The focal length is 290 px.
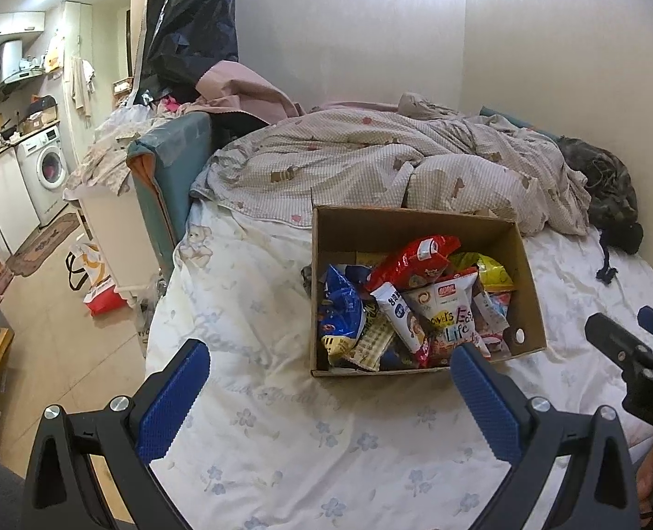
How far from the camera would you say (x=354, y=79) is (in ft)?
4.626

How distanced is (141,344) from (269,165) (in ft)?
2.167

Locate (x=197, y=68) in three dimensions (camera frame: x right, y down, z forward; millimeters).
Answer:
(-439, -665, 722)

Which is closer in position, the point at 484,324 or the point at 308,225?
the point at 484,324

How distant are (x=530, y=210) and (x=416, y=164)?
0.292 m

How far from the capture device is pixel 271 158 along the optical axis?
27.45 inches

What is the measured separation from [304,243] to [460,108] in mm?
1689

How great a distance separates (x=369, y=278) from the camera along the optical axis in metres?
0.328

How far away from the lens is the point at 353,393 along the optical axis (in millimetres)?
306

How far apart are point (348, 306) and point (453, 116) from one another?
134.4cm

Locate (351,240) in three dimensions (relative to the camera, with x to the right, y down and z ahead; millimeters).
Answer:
(34, -33, 380)

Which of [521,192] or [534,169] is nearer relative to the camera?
[521,192]

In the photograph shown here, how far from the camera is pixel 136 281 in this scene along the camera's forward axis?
0.844 m

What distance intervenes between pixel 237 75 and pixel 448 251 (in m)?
0.923

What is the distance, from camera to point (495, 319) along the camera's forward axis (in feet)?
1.007

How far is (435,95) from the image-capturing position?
1.502m

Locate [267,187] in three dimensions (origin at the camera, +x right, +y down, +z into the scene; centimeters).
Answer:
(-14.6, -19.2, 67.8)

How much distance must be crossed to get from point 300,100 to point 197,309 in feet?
4.836

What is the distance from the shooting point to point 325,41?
1.251 metres

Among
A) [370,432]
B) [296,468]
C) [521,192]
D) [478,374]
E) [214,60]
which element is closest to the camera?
[478,374]

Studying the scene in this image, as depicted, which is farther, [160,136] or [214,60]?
[214,60]

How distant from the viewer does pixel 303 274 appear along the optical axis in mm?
441

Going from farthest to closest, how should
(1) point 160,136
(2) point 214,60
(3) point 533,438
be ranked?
(2) point 214,60 > (1) point 160,136 > (3) point 533,438
